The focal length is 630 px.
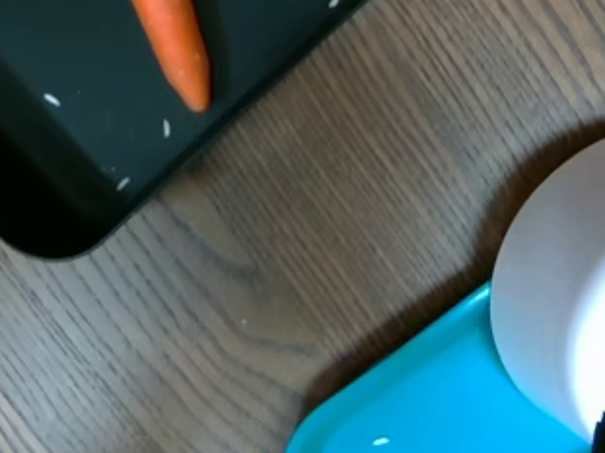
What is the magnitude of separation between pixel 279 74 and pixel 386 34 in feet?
0.135

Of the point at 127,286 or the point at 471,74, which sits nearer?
the point at 471,74

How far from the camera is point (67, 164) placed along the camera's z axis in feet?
0.785

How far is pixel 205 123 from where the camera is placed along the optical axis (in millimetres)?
233

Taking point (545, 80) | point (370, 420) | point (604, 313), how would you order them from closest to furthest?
point (604, 313) < point (545, 80) < point (370, 420)

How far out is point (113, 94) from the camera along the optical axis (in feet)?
0.766

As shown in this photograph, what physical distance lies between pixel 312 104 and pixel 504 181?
0.076m

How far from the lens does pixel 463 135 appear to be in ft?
0.755

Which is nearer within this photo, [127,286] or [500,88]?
[500,88]

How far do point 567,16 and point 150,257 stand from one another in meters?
0.177

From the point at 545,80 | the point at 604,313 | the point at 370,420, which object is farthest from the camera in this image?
the point at 370,420

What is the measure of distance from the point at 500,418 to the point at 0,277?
204mm

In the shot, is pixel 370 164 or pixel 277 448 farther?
pixel 277 448

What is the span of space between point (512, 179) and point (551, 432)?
9.8 centimetres

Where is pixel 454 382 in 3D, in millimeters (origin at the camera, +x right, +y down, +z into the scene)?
(58, 59, 242)

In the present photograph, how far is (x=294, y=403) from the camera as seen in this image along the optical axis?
0.828 feet

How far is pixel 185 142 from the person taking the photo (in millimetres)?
235

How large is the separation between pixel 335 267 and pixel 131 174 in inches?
3.36

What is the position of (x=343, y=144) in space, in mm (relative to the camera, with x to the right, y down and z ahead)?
(15, -30, 234)

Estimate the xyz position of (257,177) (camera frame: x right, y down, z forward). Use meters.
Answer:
(-0.017, -0.018, 0.239)

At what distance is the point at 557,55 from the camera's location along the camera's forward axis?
22.3 centimetres

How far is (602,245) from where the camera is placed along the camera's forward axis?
175 millimetres

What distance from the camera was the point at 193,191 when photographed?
0.792 ft
